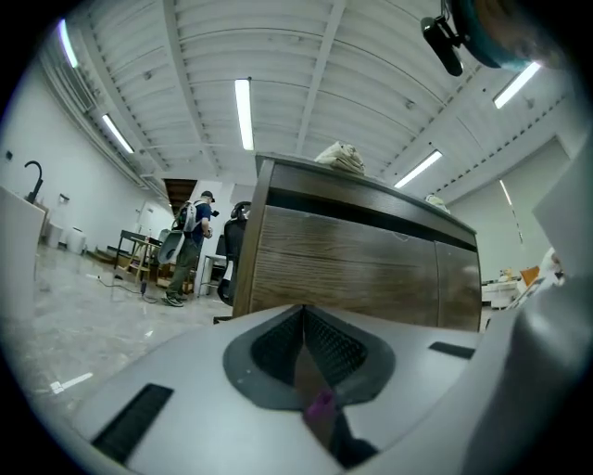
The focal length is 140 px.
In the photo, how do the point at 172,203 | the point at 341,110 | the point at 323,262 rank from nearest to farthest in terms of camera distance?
the point at 323,262, the point at 341,110, the point at 172,203

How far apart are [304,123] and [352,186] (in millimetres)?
2208

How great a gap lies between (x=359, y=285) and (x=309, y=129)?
8.450 ft

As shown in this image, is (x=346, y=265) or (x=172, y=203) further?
(x=172, y=203)

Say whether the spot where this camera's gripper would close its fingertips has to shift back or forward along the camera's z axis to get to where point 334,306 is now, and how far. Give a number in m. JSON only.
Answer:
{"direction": "forward", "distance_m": 0.055}

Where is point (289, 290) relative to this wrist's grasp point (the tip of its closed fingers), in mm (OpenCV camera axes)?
(-19, 12, 50)

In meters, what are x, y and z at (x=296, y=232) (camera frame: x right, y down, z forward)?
(-0.002, -0.005, 0.182)

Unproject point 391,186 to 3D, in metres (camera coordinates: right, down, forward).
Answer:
(0.186, -0.099, 0.243)

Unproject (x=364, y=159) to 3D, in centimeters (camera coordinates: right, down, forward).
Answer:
(130.8, -152.8, 243.0)

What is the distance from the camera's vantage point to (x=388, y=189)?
0.784ft

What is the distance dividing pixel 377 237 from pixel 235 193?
3.485 metres

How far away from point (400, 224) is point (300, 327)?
259 millimetres

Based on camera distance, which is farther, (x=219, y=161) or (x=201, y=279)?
(x=219, y=161)

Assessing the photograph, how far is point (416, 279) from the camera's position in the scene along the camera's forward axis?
0.206 m

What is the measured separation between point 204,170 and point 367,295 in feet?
12.977

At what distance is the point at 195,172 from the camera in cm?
283.6

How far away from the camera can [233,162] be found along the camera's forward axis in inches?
110.43

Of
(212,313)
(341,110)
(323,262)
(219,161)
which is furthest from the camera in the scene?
(219,161)

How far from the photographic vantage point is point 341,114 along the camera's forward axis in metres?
1.664

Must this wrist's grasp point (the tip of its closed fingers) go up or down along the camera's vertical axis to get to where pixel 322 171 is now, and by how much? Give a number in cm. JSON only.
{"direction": "up", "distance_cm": 16.2}

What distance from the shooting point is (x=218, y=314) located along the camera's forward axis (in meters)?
1.400

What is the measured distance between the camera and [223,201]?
2945 mm

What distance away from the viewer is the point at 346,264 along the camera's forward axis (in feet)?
0.606

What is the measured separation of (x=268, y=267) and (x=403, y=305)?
0.226 metres

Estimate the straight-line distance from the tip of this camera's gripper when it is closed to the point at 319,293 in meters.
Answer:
0.062

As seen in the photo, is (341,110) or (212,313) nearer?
(212,313)

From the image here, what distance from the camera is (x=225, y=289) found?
38.66 inches
